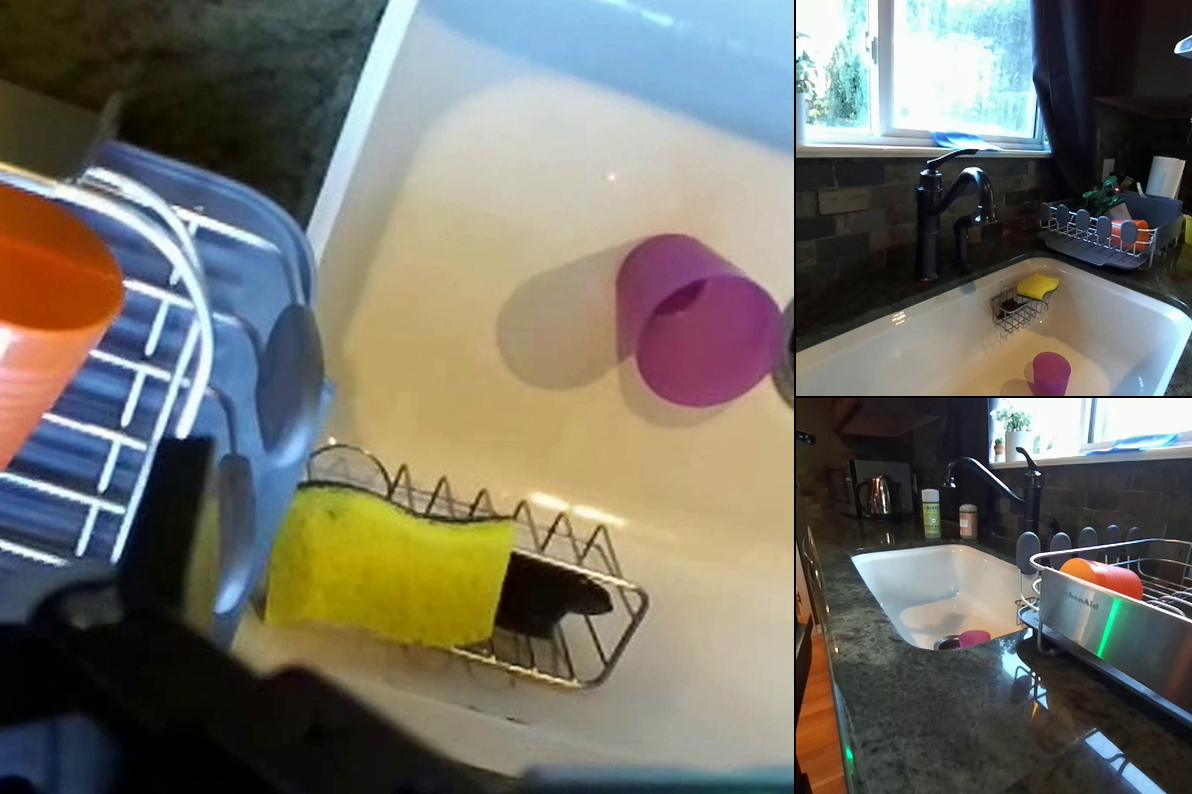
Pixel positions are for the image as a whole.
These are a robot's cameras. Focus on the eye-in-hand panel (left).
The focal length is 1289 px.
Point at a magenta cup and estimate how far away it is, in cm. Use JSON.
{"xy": [709, 328], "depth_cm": 68.7}
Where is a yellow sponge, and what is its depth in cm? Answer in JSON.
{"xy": [385, 571], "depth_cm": 63.3}
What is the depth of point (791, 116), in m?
0.70
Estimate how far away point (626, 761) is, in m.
0.71
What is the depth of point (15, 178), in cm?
35.9
